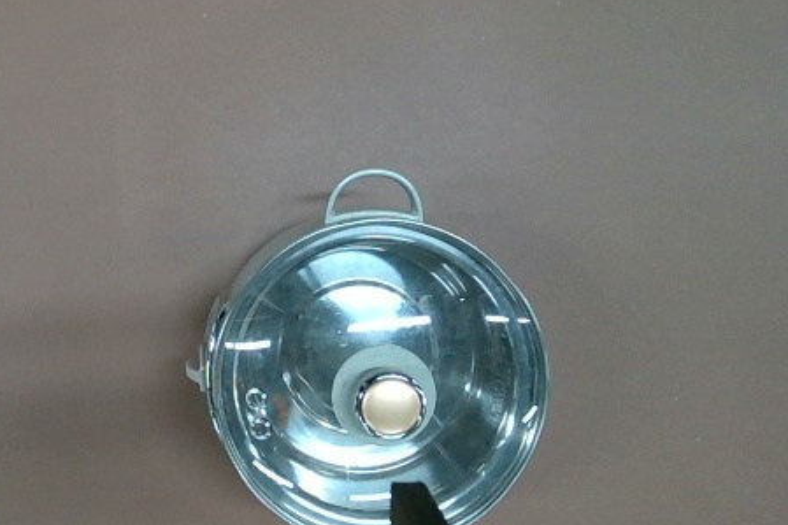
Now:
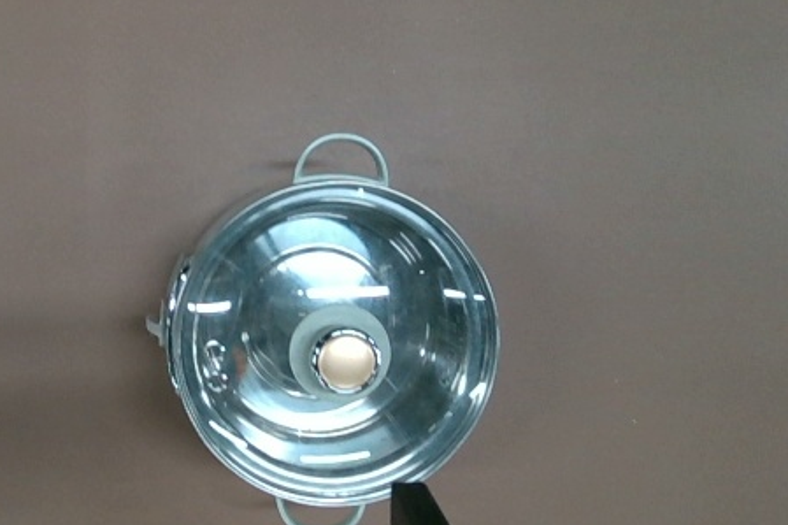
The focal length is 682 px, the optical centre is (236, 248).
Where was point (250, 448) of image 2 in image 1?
[297, 491]
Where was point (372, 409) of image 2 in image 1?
[421, 444]
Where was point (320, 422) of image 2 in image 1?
[367, 457]
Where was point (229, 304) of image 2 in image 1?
[268, 343]
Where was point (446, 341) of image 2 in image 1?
[493, 372]
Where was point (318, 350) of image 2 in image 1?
[362, 395]
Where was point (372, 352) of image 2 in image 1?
[417, 394]
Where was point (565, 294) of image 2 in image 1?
[616, 311]
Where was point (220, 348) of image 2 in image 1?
[261, 395]
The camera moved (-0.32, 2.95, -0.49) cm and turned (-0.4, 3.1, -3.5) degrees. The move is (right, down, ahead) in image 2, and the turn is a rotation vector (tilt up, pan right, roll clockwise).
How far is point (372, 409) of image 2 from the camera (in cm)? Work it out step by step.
In image 1: (421, 444)
Lens distortion: small
Corrected for the turn = (421, 444) rotated by (0.4, -3.1, 3.5) degrees = (370, 446)
Parallax in y = 446 - 409 = 37 px
Pixels from centre = 446 - 248 = 198 px
Depth = (focal length · move down - pixels from centre · move ahead) / parallax = (682 · 2.95 - 198 · (-0.49)) / 37 = (2011.9 - (-97.02)) / 37 = 2108.92 / 37 = 57.0 cm
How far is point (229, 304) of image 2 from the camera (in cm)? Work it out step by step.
In image 1: (268, 343)
Lens distortion: small
Corrected for the turn = (268, 343) rotated by (0.4, -3.1, 3.5) degrees = (225, 339)
Parallax in y = 339 - 304 = 35 px
Pixels from centre = 339 - 248 = 91 px
Depth = (focal length · move down - pixels from centre · move ahead) / parallax = (682 · 2.95 - 91 · (-0.49)) / 35 = (2011.9 - (-44.59)) / 35 = 2056.49 / 35 = 58.8 cm
